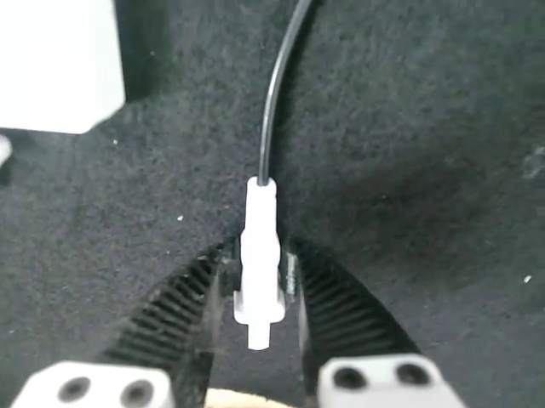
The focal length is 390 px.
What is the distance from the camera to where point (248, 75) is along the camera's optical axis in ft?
0.298

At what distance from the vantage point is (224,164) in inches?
4.08

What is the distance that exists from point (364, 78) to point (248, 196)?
0.042m

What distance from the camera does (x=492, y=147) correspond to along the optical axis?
0.097 m

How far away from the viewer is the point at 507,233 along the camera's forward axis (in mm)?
110

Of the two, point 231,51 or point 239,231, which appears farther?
point 239,231

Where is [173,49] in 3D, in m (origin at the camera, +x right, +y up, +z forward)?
(-0.022, 0.034, 0.089)

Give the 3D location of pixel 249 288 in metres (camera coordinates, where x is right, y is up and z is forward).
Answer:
(-0.005, -0.027, 0.115)

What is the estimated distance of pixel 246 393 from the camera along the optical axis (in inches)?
6.32

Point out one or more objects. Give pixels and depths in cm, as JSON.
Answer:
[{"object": "worktop", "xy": [427, 128], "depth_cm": 9.5}, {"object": "plug", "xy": [258, 293], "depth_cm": 11.5}]

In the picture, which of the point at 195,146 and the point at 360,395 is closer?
the point at 360,395

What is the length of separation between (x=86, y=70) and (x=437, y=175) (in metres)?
0.086

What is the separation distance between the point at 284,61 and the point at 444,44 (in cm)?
3.5

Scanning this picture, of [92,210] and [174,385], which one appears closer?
[174,385]

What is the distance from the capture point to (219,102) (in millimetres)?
95

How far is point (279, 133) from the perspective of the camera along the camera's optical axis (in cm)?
9.8

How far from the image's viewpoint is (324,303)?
0.313ft

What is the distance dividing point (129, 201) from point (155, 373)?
0.052 metres
